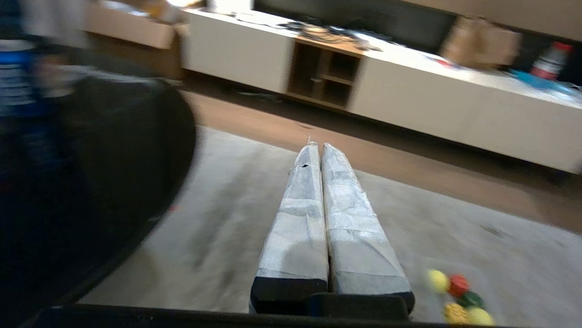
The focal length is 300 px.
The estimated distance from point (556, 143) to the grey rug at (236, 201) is 1.53m.
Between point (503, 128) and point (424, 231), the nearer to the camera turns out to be point (424, 231).
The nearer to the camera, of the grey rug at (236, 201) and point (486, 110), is the grey rug at (236, 201).
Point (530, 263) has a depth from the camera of 1.06m.
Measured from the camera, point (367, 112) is 1.55m away.
